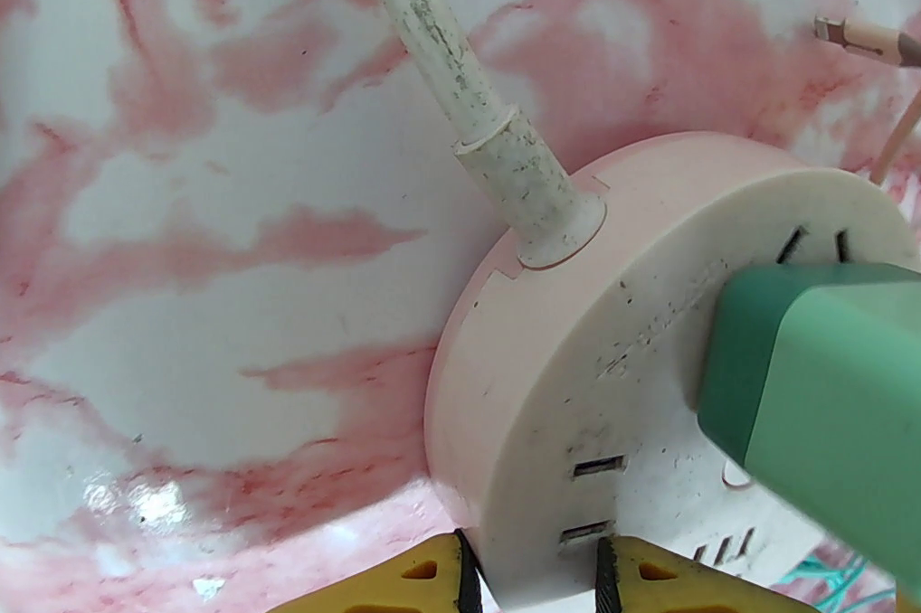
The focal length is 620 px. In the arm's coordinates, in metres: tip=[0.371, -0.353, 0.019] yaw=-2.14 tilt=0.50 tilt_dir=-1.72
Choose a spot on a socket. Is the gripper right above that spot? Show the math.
Socket: at (564, 436)
Where the gripper would land: (503, 541)
Gap right in the picture: about 0.002 m
Gap up in the picture: about 0.026 m
Picture right, in the arm's axes = (cos(yaw), sin(yaw)) = (cos(-2.14), sin(-2.14)) = (-0.539, -0.842)
Picture up, in the arm's axes = (-sin(yaw), cos(yaw)) = (0.842, -0.539)
Move = gap right * picture right + gap up * picture up = 0.002 * (-0.539, -0.842) + 0.026 * (0.842, -0.539) = (0.021, -0.016) m
Goal = tip + move = (0.371, -0.353) + (0.021, -0.016) = (0.392, -0.369) m
Distance to move = sqrt(0.021^2 + (-0.016)^2) = 0.026 m
Lined up (within 0.02 m)? 0.026 >= 0.02, so no
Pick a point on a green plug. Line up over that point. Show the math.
Green plug: at (905, 410)
Where the gripper would land: (503, 541)
Gap right in the picture: about 0.027 m
Gap up in the picture: about 0.038 m
Picture right, in the arm's axes = (cos(yaw), sin(yaw)) = (cos(-2.14), sin(-2.14)) = (-0.539, -0.842)
Picture up, in the arm's axes = (-sin(yaw), cos(yaw)) = (0.842, -0.539)
Move = gap right * picture right + gap up * picture up = 0.027 * (-0.539, -0.842) + 0.038 * (0.842, -0.539) = (0.017, -0.043) m
Goal = tip + move = (0.371, -0.353) + (0.017, -0.043) = (0.388, -0.396) m
Distance to move = sqrt(0.017^2 + (-0.043)^2) = 0.046 m
Lined up before moving (within 0.02 m)? 0.046 >= 0.02, so no
